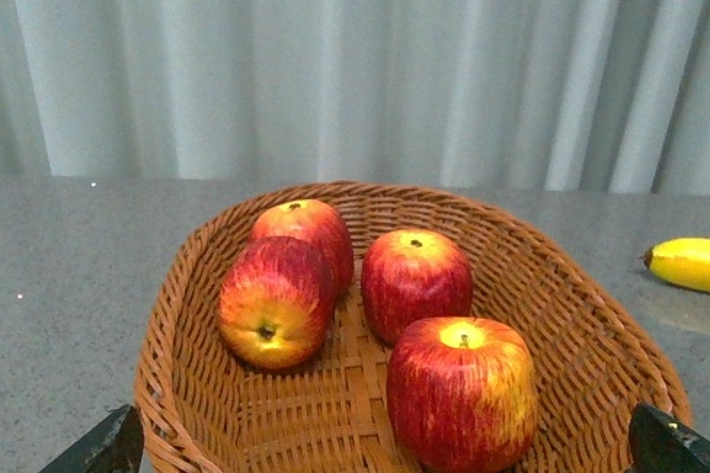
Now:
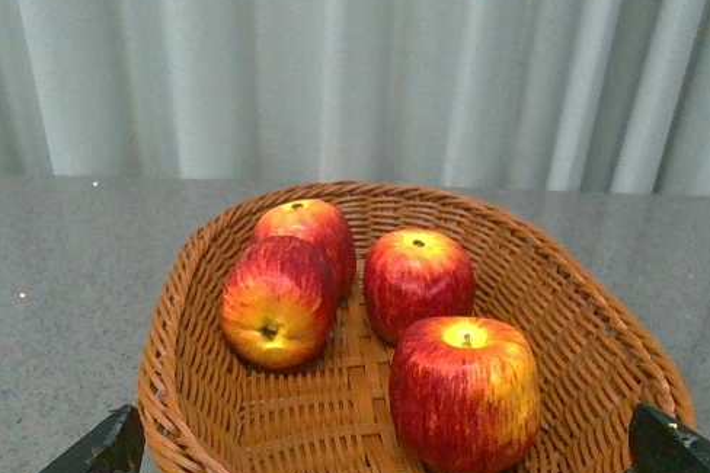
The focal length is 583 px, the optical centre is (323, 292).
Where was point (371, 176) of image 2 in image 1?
[370, 176]
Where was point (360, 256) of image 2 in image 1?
[357, 257]
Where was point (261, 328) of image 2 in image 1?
[258, 328]
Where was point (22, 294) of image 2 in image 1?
[20, 295]
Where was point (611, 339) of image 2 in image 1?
[609, 340]
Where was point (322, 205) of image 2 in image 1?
[319, 206]
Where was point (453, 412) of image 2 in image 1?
[450, 413]
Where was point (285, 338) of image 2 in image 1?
[283, 339]
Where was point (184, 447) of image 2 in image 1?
[180, 449]
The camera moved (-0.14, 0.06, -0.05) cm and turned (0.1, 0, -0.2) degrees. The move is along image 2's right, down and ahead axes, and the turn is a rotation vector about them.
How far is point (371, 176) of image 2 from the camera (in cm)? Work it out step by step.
In image 1: (370, 176)
Lens distortion: small
Without the rotation = (370, 176) rotated by (-0.1, 0, 0.2) degrees = (370, 177)
Parallax in x = 370 - 371 = -1 px, too small to triangulate
Depth by eye ~ 69.2 cm
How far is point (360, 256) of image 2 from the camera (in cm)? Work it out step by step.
In image 1: (357, 257)
Lens distortion: small
Without the rotation = (357, 257) rotated by (-0.1, 0, 0.2) degrees = (357, 258)
Parallax in x = 357 - 360 = -3 px, too small to triangulate
Depth by eye ~ 45.9 cm
